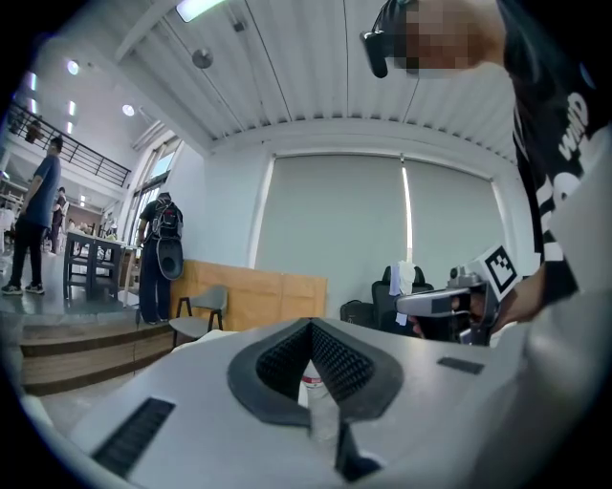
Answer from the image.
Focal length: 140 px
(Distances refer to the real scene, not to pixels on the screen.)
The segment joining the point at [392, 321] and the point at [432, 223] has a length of 1.211 meters.
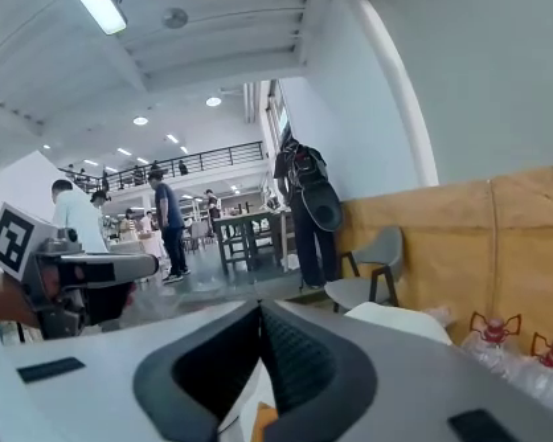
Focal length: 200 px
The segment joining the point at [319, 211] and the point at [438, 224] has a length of 0.986 meters.
